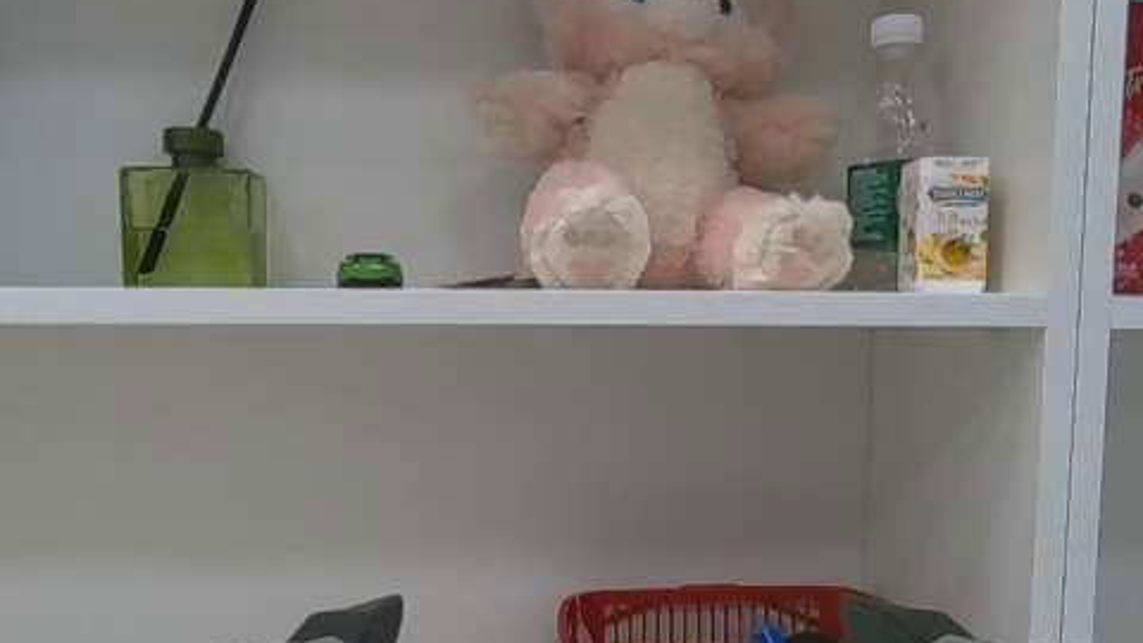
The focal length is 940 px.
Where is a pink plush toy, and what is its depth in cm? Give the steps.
Pixel: (658, 129)
Endpoints: (482, 102), (815, 102)
Apparent size = 815 − 482 = 333 px
Physical size ≈ 22.3 cm
Distance from the camera = focal length × physical size ÷ apparent size = 940 × 22.3 ÷ 333 = 62.9 cm
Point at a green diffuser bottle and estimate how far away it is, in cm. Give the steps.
Pixel: (194, 213)
Endpoints: (122, 207), (265, 207)
Apparent size = 265 − 122 = 143 px
Physical size ≈ 9.7 cm
Distance from the camera = focal length × physical size ÷ apparent size = 940 × 9.7 ÷ 143 = 63.8 cm
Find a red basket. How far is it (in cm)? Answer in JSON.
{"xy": [658, 634], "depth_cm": 74.6}
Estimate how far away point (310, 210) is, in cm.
70.4
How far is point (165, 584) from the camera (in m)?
0.719
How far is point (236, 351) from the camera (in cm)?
70.8
